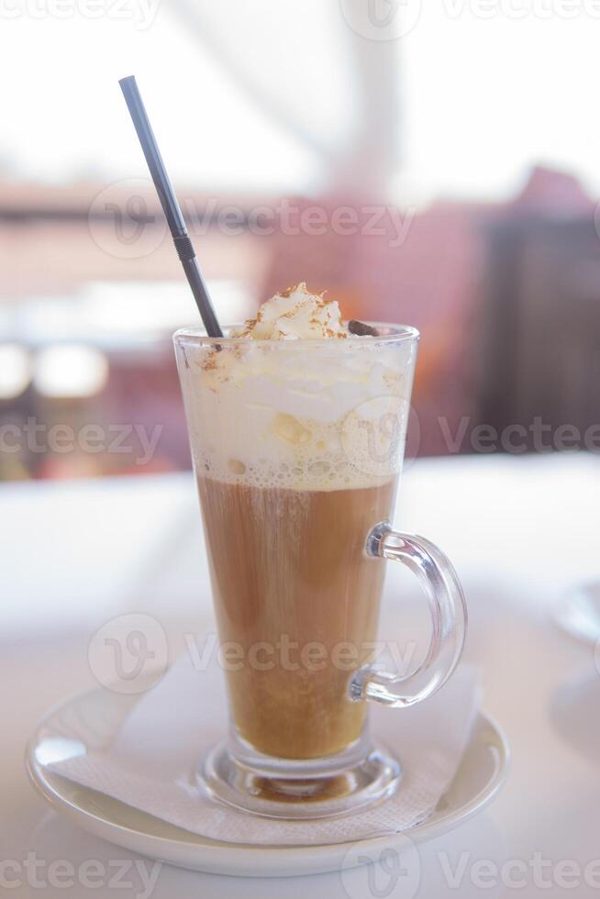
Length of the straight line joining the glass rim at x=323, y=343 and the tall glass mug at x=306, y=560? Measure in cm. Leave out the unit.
7.1
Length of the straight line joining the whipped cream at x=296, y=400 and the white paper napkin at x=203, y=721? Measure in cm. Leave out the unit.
13.1
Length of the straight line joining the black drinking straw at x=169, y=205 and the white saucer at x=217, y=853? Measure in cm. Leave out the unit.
20.7
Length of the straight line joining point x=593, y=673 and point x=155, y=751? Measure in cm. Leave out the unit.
17.0
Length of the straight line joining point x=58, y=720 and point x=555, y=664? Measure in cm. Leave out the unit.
19.1
